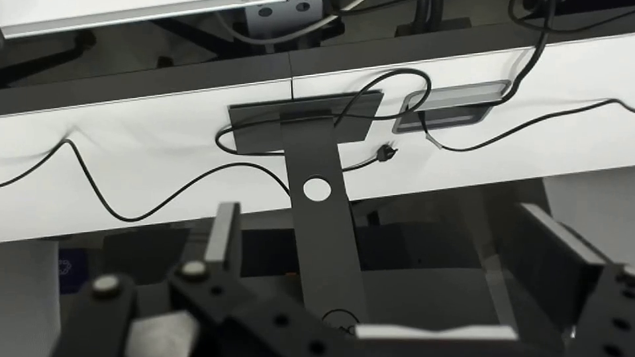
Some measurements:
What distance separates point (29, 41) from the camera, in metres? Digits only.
0.513
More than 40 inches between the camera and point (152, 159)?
No
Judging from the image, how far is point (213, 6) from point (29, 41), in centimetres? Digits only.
21.6
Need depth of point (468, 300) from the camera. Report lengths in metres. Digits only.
0.754
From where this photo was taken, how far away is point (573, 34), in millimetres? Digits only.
660
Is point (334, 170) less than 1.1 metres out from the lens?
Yes
